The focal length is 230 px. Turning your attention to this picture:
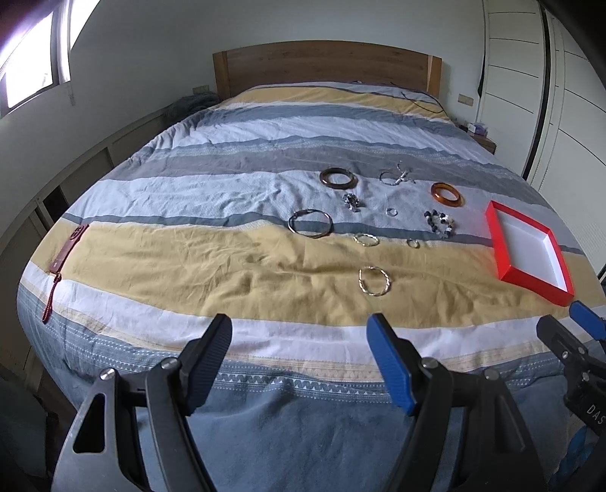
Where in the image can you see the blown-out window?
[34,72]

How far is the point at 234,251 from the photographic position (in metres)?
0.328

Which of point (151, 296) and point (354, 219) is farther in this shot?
point (354, 219)

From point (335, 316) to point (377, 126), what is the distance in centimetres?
84.4

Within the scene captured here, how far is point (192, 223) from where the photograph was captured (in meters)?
0.382

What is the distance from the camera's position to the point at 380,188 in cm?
44.6

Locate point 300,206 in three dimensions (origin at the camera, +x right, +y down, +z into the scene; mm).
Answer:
(2, -85, 400)

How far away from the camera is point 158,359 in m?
0.201

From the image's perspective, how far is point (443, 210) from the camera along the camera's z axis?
1.285ft

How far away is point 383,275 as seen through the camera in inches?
11.32

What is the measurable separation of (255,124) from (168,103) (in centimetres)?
139.0

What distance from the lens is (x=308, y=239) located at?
33.0 cm

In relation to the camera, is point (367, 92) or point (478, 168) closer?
point (478, 168)

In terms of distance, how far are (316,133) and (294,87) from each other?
87.0cm

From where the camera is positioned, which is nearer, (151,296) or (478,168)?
(151,296)

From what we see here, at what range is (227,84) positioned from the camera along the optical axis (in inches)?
57.68

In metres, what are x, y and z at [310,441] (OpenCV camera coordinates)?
(0.009, 0.158, 0.151)

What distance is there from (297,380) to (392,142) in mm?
739
